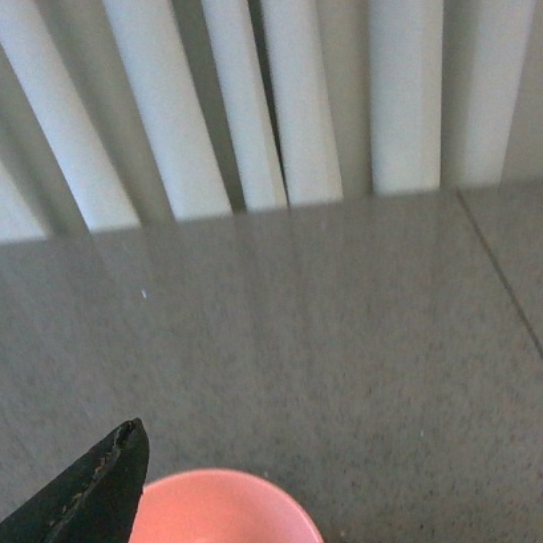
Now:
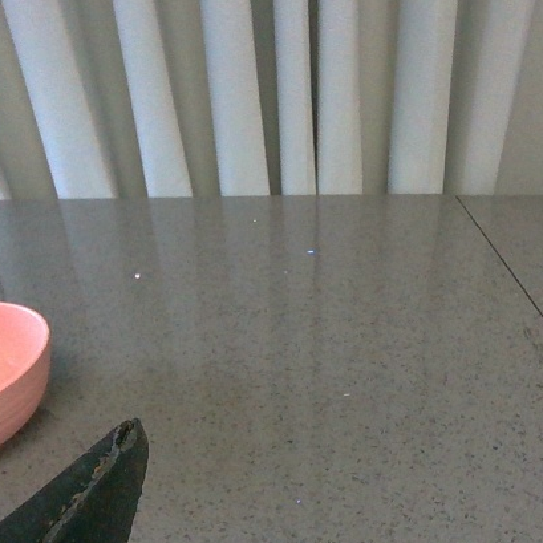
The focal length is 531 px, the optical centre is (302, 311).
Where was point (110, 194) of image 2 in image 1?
[43, 234]
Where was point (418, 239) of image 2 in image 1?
[415, 282]
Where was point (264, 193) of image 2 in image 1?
[225, 211]
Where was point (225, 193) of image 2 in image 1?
[177, 216]
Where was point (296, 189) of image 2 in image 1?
[263, 202]
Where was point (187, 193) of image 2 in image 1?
[133, 220]
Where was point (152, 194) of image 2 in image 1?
[92, 227]
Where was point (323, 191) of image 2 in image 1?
[295, 202]
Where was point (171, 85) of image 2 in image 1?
[87, 98]
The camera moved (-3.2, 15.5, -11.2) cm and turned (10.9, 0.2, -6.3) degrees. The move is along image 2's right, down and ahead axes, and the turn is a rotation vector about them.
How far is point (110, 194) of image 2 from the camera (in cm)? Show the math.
In image 1: (43, 234)
Lens distortion: small
Corrected for the turn = (43, 234) rotated by (-10.9, -0.2, 6.3) degrees = (49, 308)
Disparity in y = 308 - 194 = 114 px
Pixels from centre = 308 - 311 = -3 px
Depth = (focal length * move down - pixels from centre * move ahead) / disparity = (531 * 15.5 - (-3) * (-11.2)) / 114 = (8230.5 - 33.6) / 114 = 8196.9 / 114 = 71.9 cm
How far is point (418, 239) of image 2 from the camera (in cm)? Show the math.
In image 1: (415, 282)
Lens distortion: small
Corrected for the turn = (415, 282) rotated by (-10.9, -0.2, 6.3) degrees = (411, 396)
Disparity in y = 396 - 239 = 157 px
Pixels from centre = 396 - 311 = 85 px
Depth = (focal length * move down - pixels from centre * move ahead) / disparity = (531 * 15.5 - 85 * (-11.2)) / 157 = (8230.5 - (-952)) / 157 = 9182.5 / 157 = 58.5 cm
